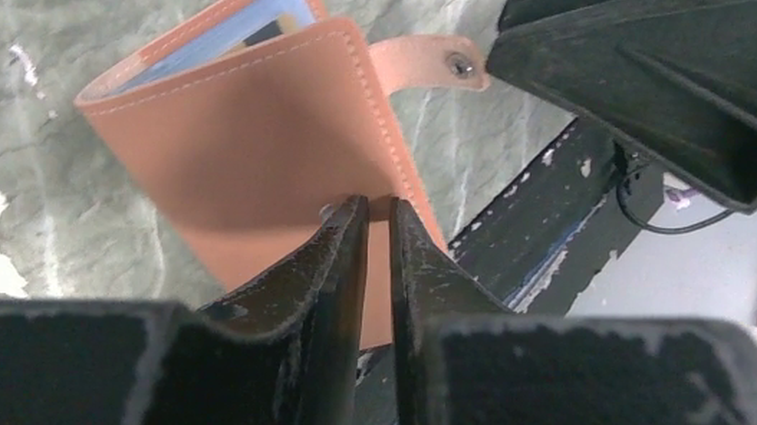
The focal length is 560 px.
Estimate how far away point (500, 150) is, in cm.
27.4
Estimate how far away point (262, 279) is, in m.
0.089
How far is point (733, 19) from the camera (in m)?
0.129
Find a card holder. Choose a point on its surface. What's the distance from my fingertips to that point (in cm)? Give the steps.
Where the fingertips would meet: pixel (405, 212), depth ≈ 14.9 cm
Card holder: pixel (244, 144), depth ≈ 12.2 cm
Forward = object depth − fingertip depth = 12.2 − 14.9 = -2.7 cm
Right of the fingertips ≈ -3.5 cm
Down from the fingertips ≈ -1.8 cm
Total distance = √(forward² + right² + down²) = √((-2.7)² + (-3.5)² + (-1.8)²) = 4.8 cm
